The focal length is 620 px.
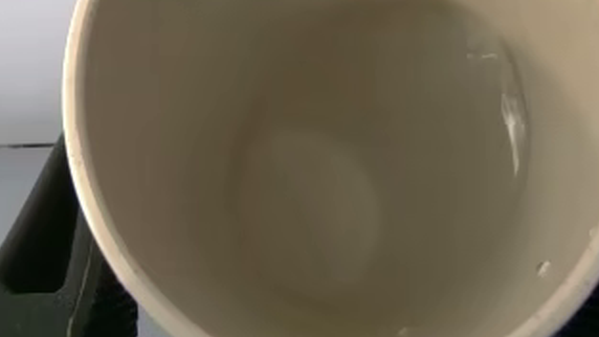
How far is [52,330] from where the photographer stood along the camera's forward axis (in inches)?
2.87

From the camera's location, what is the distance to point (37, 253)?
0.085m

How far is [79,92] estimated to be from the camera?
0.073m

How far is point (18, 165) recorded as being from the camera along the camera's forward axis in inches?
16.81
